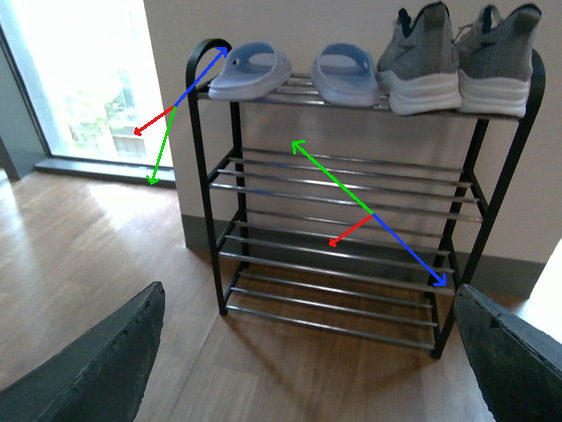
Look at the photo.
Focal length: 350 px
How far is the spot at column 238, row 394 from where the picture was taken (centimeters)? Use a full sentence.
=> The spot at column 238, row 394 appears at a camera distance of 73.3 cm.
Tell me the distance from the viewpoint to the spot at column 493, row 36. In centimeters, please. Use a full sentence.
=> The depth of the spot at column 493, row 36 is 44.6 cm.
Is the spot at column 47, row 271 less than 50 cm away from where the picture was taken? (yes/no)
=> no
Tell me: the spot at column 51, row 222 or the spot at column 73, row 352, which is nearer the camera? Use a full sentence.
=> In this photo, of the spot at column 51, row 222 and the spot at column 73, row 352, the one closer to the camera is the spot at column 73, row 352.
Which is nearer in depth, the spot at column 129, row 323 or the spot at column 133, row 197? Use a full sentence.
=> Measured from the camera, the closer of the spot at column 129, row 323 and the spot at column 133, row 197 is the spot at column 129, row 323.
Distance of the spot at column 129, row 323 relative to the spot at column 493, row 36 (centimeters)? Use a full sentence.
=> In the real scene, the spot at column 493, row 36 and the spot at column 129, row 323 are separated by 54.2 cm, point to point.
